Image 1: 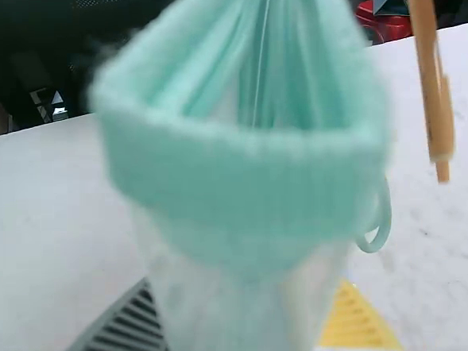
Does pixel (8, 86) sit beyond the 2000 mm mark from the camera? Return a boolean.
False
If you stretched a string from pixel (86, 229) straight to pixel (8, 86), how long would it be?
1192 mm
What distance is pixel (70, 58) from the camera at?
546 mm
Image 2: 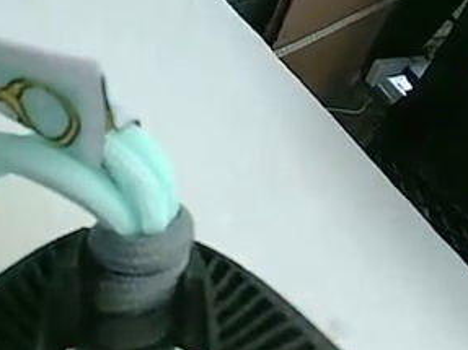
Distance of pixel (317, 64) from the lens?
1488 mm
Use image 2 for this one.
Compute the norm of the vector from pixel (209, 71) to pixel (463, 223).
290 mm
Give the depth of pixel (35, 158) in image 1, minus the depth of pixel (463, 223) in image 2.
-284 mm
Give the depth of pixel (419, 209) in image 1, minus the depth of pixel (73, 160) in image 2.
180 mm
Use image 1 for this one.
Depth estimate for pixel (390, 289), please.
246 mm
